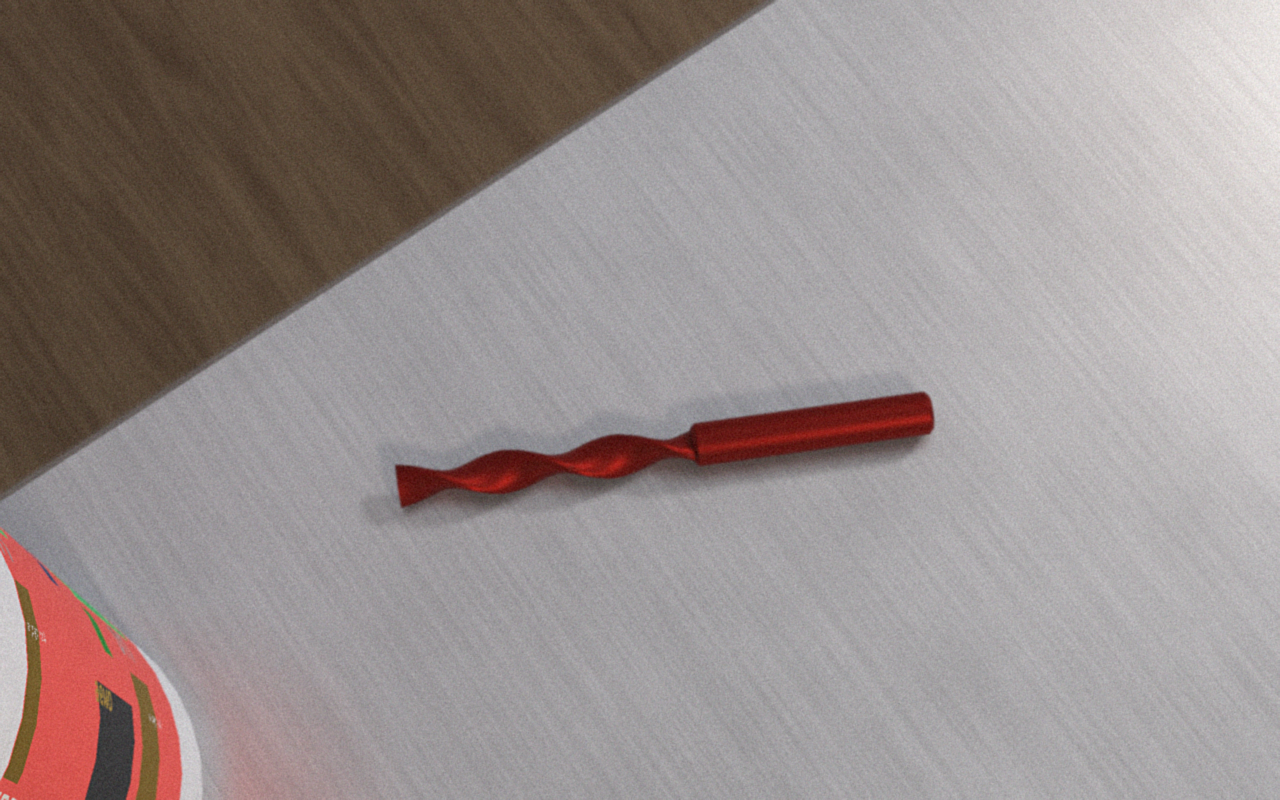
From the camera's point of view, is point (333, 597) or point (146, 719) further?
point (333, 597)

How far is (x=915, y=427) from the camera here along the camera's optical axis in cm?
34.0

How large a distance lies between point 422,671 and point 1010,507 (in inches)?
3.85

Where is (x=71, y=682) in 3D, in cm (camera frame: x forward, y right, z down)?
(25.8, -6.9, 3.4)

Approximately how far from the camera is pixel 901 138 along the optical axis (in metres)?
0.363

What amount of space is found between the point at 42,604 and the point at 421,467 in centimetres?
9.4

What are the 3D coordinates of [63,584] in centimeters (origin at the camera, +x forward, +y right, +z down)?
(28.2, -7.7, 2.5)

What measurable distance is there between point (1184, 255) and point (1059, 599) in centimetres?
6.4

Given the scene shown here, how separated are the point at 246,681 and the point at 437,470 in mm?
45

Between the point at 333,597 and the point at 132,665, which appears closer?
the point at 132,665

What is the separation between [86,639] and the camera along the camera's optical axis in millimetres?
272

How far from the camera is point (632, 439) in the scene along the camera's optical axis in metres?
0.340

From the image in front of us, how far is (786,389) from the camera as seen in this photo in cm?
34.9

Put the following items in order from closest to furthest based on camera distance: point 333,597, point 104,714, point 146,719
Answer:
1. point 104,714
2. point 146,719
3. point 333,597

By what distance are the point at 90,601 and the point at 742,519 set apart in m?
0.105

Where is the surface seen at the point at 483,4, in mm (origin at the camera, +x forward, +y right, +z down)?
(1150, -85, -215)

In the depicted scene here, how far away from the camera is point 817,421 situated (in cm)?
33.9

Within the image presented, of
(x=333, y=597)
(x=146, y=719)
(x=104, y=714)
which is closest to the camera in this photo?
(x=104, y=714)

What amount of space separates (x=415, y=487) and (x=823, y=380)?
0.069 metres

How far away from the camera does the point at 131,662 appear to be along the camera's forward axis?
301 millimetres

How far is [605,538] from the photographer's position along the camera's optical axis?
341 mm

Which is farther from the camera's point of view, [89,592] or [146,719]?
[89,592]

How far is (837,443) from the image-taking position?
1.118 ft
